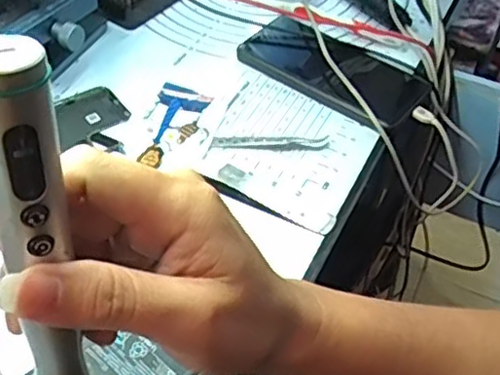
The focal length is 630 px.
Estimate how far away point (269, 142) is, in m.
0.490
